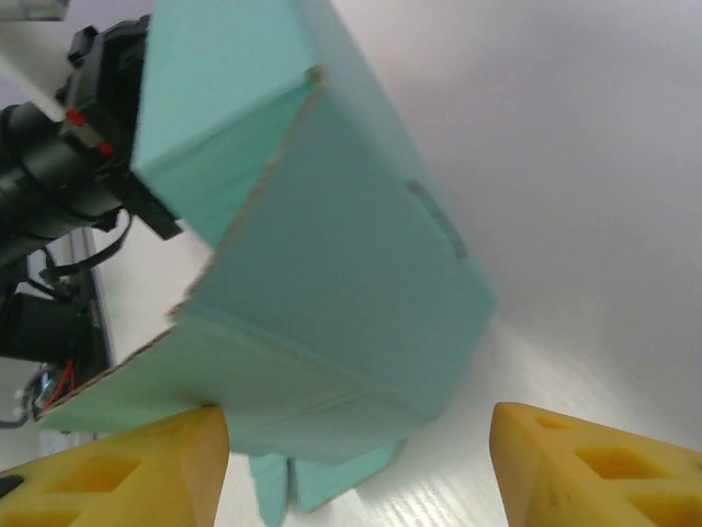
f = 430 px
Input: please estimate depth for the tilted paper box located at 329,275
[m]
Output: 0.087 m
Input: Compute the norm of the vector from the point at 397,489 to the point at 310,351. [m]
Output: 0.130 m
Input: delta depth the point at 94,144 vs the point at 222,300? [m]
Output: 0.094 m
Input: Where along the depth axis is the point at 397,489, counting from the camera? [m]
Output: 0.188 m
